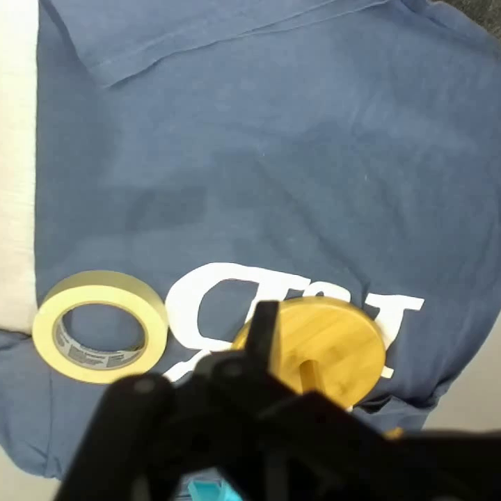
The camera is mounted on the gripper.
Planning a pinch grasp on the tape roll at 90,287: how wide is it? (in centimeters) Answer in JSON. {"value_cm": 11.3}
